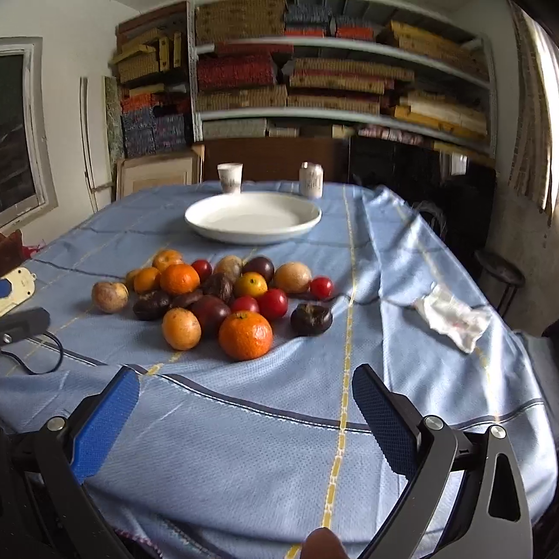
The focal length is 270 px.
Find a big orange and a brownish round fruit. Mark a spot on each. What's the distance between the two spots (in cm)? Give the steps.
Big orange: at (246, 334), depth ≈ 21.9 cm
Brownish round fruit: at (109, 296), depth ≈ 27.7 cm
Gap in the image plane ≈ 16.1 cm
Depth gap = 27.7 - 21.9 = 5.8 cm
Total distance = √(gap in the image plane² + depth gap²) = √(16.1² + 5.8²) = 17.1 cm
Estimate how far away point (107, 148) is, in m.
1.47
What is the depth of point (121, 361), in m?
0.22
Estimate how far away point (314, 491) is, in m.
0.12
